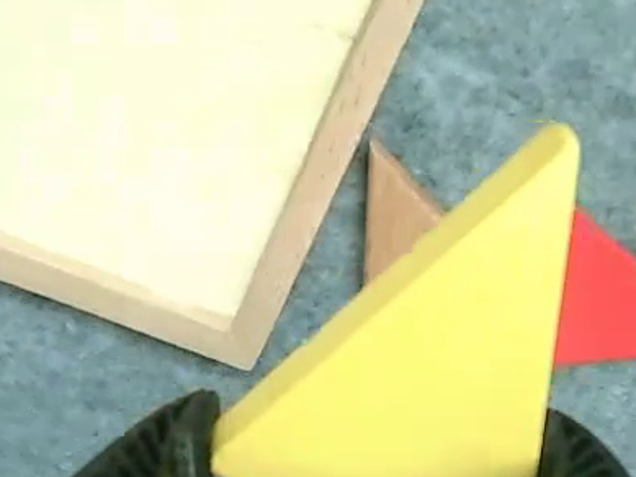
Operator: Can you estimate how far the brown triangle at pixel column 394, row 205 is from the spot at pixel column 270, row 121?
Options: 2.6 inches | 1.4 inches | 4.6 inches
Robot: 1.4 inches
Operator: I want to know how far the spot at pixel column 200, row 103 is from the camera.
Options: 7.0 inches | 10.7 inches
Robot: 7.0 inches
Operator: From this vantage point, how far off is the square wooden tray at pixel column 321, row 205?
Options: 15.5 inches | 3.3 inches | 7.2 inches
Robot: 7.2 inches
Operator: Who is nearer to the camera, the large yellow triangle at pixel column 429, row 427 or the brown triangle at pixel column 394, row 205?
Options: the brown triangle | the large yellow triangle
Robot: the large yellow triangle
Operator: Give me the range from the camera to the spot at pixel column 286, row 322.
Options: 8.0 inches | 14.7 inches
Robot: 8.0 inches
